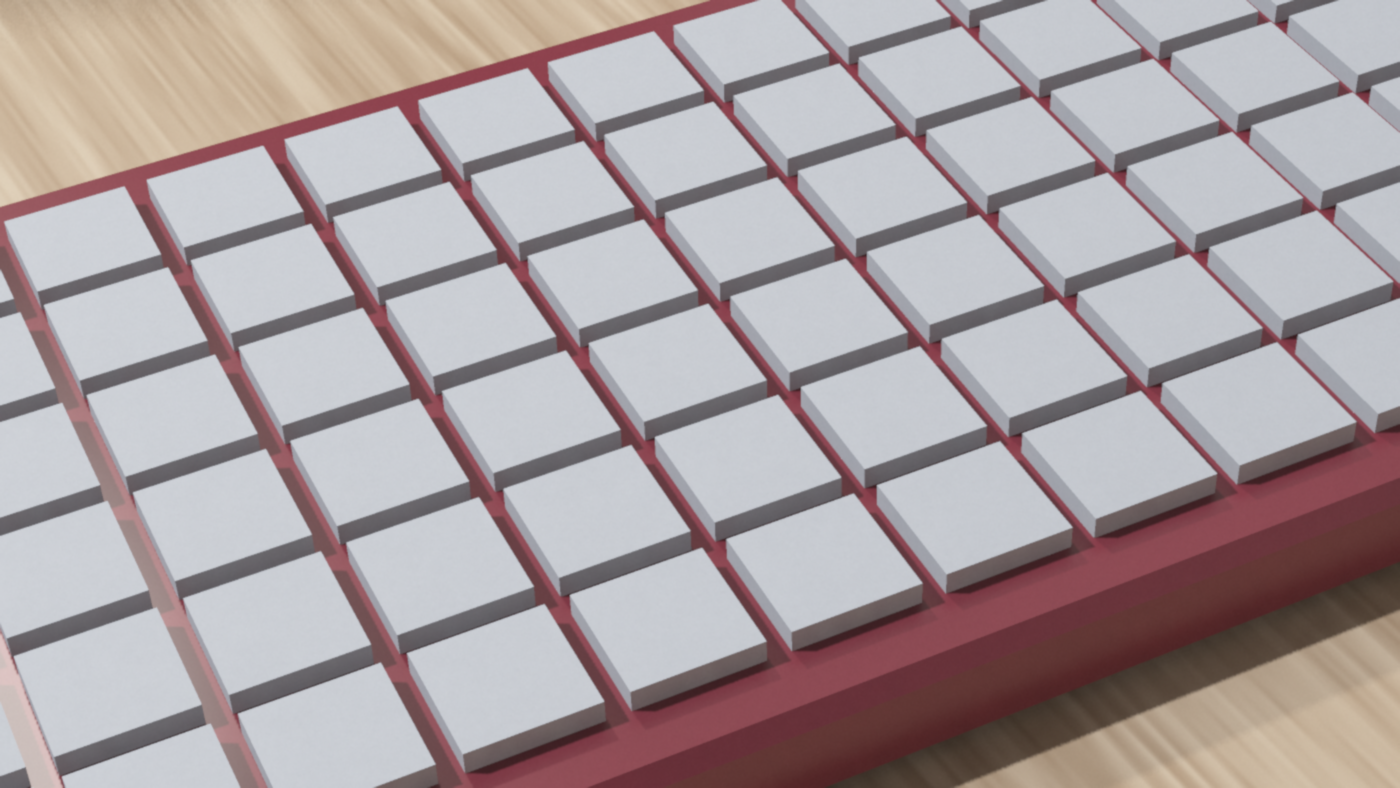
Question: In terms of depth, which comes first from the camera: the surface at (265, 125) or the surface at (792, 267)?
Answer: surface at (792, 267)

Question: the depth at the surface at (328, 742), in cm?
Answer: 28.7

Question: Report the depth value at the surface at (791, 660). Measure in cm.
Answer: 29.8

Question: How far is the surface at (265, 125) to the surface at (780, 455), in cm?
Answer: 11.8

